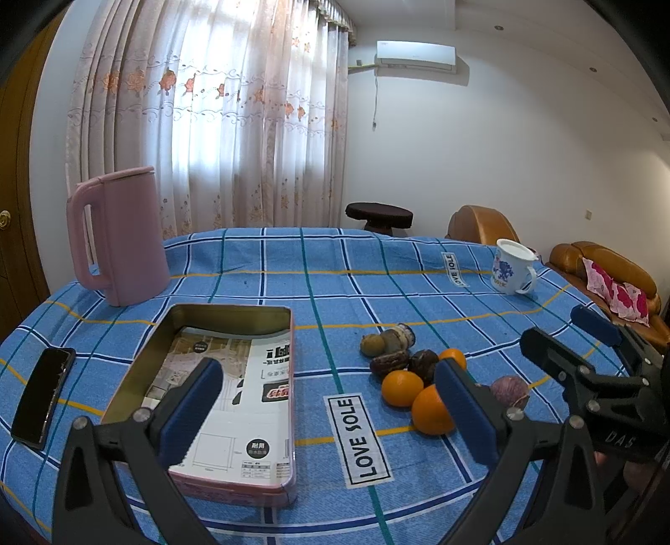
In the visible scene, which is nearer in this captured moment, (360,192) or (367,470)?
(367,470)

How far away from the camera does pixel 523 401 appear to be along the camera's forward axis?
16.5 centimetres

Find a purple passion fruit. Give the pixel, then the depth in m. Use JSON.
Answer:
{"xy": [509, 388], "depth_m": 0.178}

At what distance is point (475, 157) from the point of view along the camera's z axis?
195.3cm

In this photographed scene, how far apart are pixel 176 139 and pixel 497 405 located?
124.0 centimetres

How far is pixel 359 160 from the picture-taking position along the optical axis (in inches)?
94.63

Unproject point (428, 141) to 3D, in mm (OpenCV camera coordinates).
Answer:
(991, -1424, 2080)

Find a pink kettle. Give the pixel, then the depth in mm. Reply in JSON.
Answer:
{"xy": [117, 239], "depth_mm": 284}

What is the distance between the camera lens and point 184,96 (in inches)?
30.17

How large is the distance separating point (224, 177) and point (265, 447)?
132.3 centimetres

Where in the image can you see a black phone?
[42,396]

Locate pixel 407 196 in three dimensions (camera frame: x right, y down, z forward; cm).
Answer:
(80.5, -90.9, 239.0)

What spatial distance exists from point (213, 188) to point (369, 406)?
1.259 metres

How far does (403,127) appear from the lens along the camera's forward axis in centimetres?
211.0

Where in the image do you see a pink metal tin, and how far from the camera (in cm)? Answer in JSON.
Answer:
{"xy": [235, 482], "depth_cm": 10.6}

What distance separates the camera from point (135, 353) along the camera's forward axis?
0.769 feet

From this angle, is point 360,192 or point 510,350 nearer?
point 510,350

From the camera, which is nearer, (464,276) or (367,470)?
(367,470)

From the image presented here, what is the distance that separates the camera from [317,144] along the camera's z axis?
1.936 metres

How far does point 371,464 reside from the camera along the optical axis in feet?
0.536

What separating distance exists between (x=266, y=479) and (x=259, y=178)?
1459 mm
